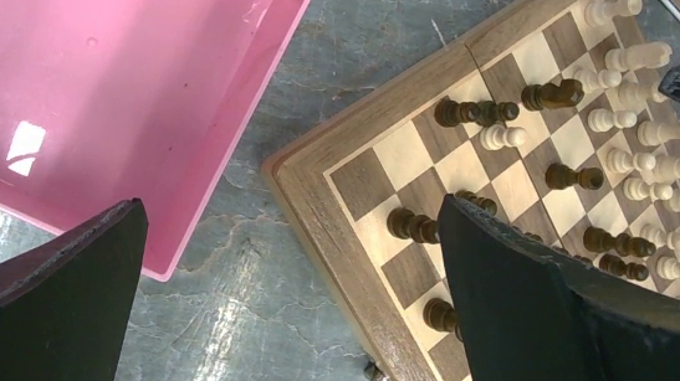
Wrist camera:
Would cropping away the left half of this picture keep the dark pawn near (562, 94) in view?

Yes.

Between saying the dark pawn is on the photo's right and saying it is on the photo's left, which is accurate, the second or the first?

The first.

